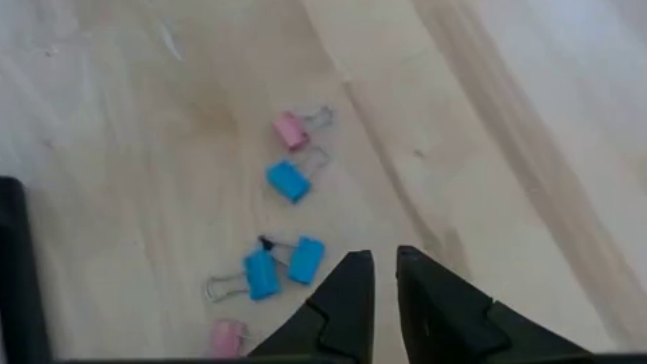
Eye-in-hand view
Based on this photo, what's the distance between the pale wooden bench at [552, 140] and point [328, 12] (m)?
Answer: 0.112 m.
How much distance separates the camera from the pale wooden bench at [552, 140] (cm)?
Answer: 17.9 cm.
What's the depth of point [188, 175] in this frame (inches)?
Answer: 6.7 in.
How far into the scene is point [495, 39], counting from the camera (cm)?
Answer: 19.5 cm.
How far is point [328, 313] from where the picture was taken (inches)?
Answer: 2.8 in.
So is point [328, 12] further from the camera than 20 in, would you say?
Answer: Nope.
